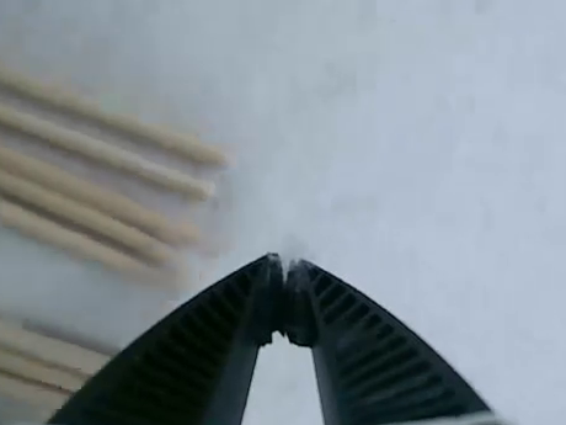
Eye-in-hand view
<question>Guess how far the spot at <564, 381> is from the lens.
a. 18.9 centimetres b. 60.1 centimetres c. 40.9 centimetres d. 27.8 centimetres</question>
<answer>a</answer>
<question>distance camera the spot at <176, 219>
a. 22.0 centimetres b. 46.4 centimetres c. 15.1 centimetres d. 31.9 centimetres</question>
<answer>c</answer>
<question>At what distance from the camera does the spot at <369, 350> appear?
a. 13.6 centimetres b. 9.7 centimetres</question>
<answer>b</answer>
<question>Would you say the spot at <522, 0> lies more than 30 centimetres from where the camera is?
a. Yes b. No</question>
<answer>b</answer>
